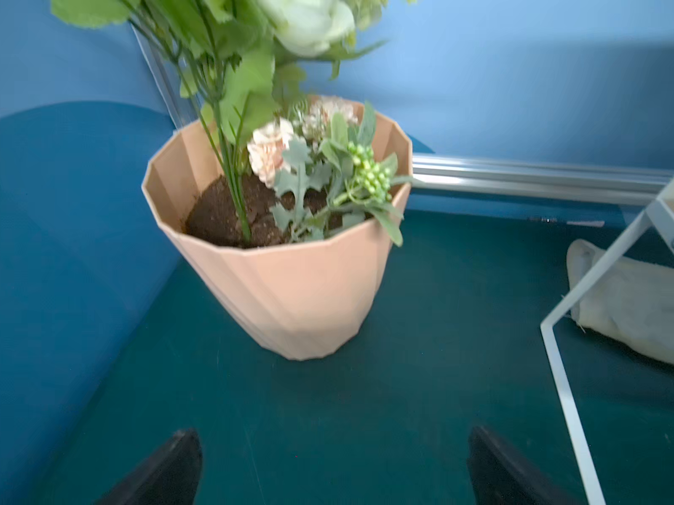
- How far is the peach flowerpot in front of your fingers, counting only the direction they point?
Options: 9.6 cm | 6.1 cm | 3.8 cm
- 9.6 cm
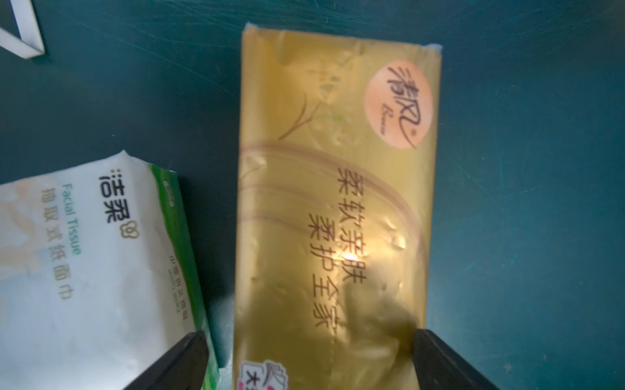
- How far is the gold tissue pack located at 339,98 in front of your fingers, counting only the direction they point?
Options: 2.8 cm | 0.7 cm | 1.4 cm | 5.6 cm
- 2.8 cm
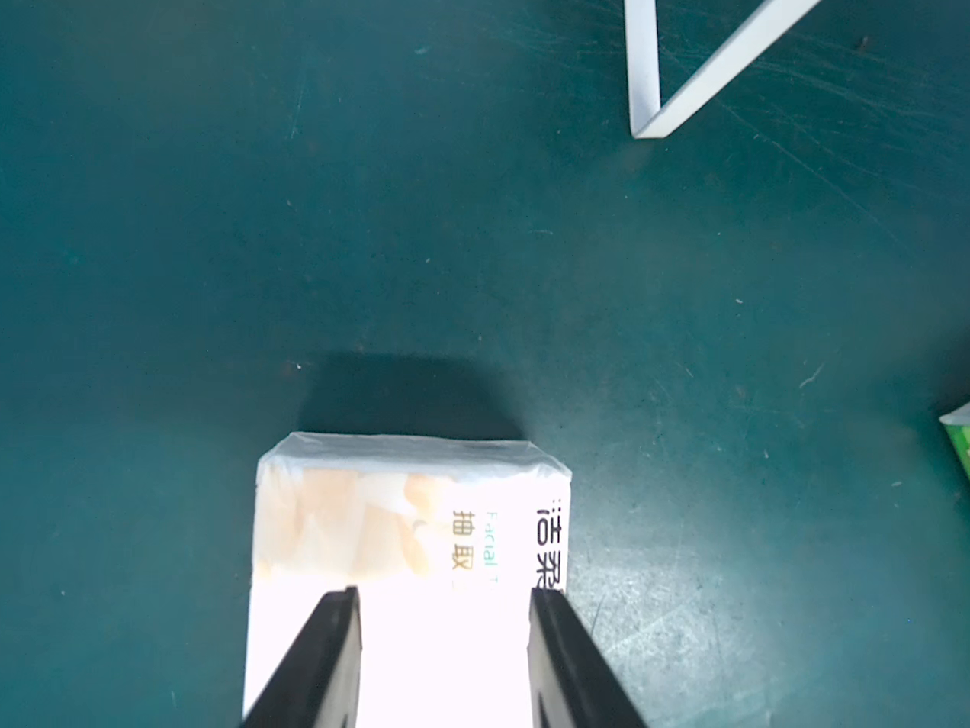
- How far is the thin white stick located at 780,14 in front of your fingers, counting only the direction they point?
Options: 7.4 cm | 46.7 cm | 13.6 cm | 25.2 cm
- 7.4 cm
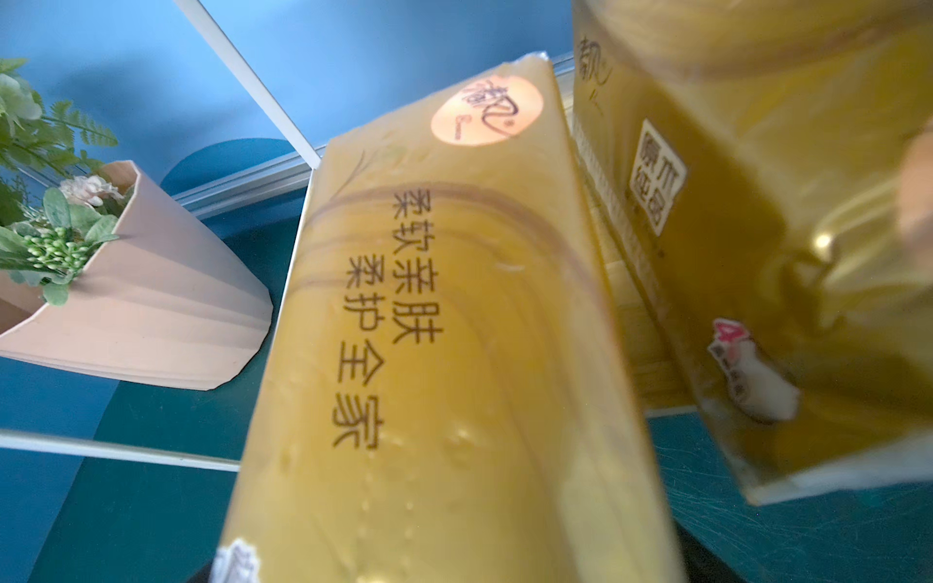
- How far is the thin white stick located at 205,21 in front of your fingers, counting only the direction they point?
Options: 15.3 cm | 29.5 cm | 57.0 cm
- 15.3 cm
